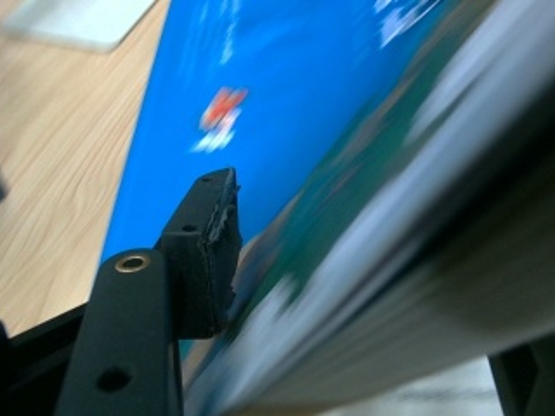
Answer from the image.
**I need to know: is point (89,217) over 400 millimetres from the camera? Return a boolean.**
False

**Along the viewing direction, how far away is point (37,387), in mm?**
About 65 millimetres

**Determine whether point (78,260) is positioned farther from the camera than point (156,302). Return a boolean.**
True

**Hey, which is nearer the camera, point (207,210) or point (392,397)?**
Point (207,210)

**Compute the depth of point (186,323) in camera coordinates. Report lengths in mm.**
About 85 millimetres

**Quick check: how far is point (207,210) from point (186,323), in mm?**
About 26 millimetres

